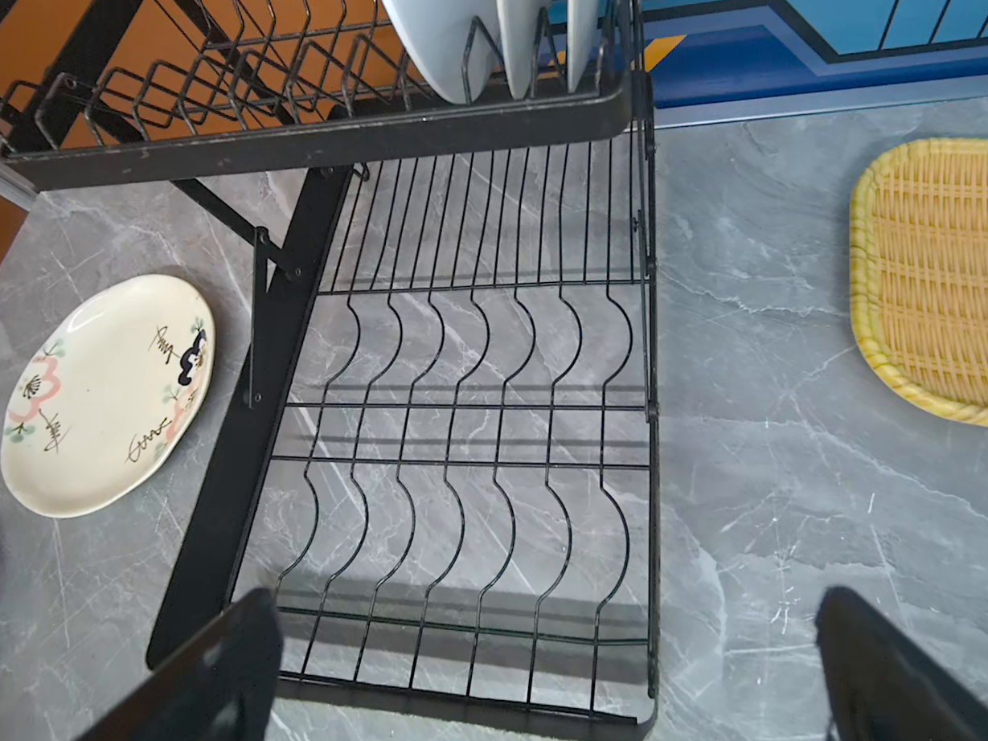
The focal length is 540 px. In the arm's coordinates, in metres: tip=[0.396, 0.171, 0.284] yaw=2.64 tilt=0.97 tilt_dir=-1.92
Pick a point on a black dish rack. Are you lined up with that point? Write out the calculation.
Black dish rack: at (429, 487)
Spot straight below the gripper: (645, 621)
Offset right in the picture ≈ -0.149 m
Offset up in the picture ≈ 0.079 m
Picture right, in the arm's axes = (cos(yaw), sin(yaw)) = (cos(2.64), sin(2.64)) = (-0.877, 0.481)
Picture up, in the arm's axes = (-sin(yaw), cos(yaw)) = (-0.481, -0.877)
Move = offset right · picture right + offset up · picture up = -0.149 · (-0.877, 0.481) + 0.079 · (-0.481, -0.877) = (0.093, -0.141) m
Goal = tip + move = (0.396, 0.171) + (0.093, -0.141) = (0.489, 0.030) m
Length of the move = √(0.093² + (-0.141)²) = 0.169 m
Lined up (within 0.02 m)? 0.169 ≥ 0.02, so no
